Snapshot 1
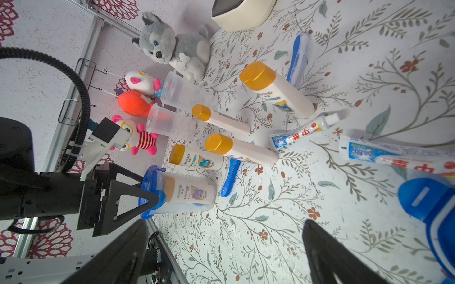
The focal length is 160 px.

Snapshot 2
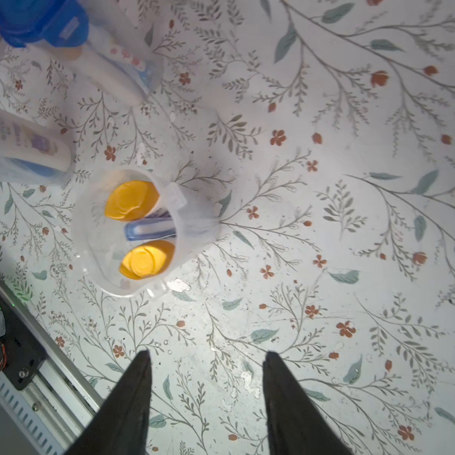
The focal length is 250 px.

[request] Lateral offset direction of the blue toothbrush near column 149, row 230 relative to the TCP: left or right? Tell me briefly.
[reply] Left, as far as I can tell.
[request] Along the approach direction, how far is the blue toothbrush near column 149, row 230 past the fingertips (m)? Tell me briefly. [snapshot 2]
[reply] 0.096 m forward.
